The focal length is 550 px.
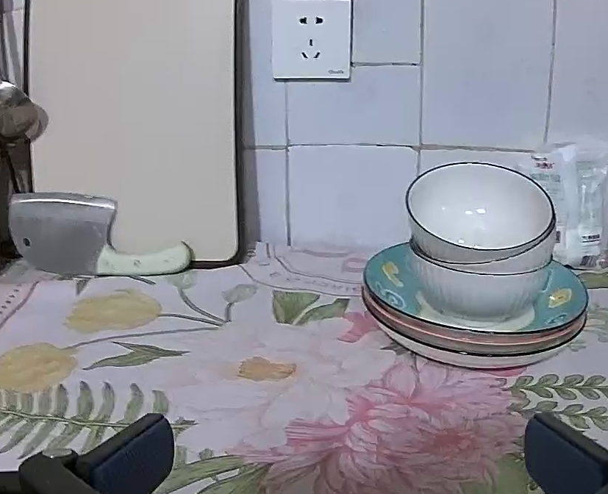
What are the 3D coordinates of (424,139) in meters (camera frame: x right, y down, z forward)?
(0.137, -0.125, 0.614)

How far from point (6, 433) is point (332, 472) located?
0.245 meters

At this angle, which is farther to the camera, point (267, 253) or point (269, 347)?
point (267, 253)

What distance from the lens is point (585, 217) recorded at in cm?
57.8

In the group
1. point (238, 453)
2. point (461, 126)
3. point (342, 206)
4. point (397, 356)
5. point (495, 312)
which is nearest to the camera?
point (238, 453)

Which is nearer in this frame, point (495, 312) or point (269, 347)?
point (495, 312)

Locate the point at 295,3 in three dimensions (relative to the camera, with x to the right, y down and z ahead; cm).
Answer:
(-1.2, -27.0, 56.6)

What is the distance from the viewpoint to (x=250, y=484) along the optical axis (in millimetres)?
313

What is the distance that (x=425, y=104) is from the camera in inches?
23.57

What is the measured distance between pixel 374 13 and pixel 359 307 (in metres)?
0.322

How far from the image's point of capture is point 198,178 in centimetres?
60.3

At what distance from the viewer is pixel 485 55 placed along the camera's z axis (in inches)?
22.47

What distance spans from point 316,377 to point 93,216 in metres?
0.353

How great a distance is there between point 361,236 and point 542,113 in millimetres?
265

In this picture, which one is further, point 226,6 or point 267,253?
point 267,253

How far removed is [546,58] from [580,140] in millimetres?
107

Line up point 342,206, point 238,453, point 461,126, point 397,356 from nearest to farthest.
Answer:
point 238,453 < point 397,356 < point 461,126 < point 342,206

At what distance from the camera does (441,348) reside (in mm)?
393

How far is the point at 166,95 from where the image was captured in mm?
585

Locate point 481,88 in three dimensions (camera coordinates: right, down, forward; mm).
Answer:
(198, -183, 585)

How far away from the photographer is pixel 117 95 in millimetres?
591

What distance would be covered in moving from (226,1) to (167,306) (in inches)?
13.02

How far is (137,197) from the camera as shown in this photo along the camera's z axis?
616 millimetres
